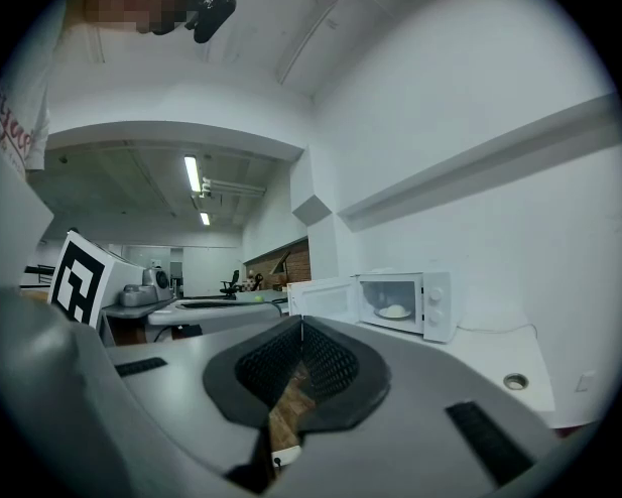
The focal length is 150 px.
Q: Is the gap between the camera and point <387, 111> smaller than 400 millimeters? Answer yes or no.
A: No.
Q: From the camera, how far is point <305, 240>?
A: 1919 millimeters.
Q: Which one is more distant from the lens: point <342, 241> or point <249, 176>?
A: Point <249, 176>.
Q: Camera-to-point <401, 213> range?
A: 876 millimeters.
